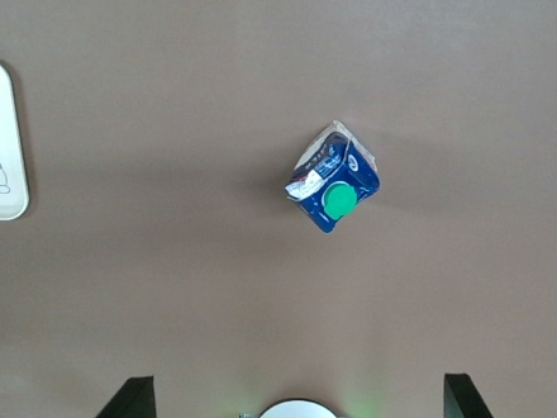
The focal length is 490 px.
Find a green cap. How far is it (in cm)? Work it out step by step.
Pixel: (338, 196)
Opposite edges: (325, 207), (355, 192)
Size in the image = √((355 − 325)² + (207 − 192)²) = 34 px
Actual size ≈ 3.4 cm
Distance from the camera = focal length × actual size / size in the image = 490 × 3.4 / 34 = 49.0 cm
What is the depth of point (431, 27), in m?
0.628
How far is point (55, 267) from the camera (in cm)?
72.1
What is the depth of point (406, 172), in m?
0.680
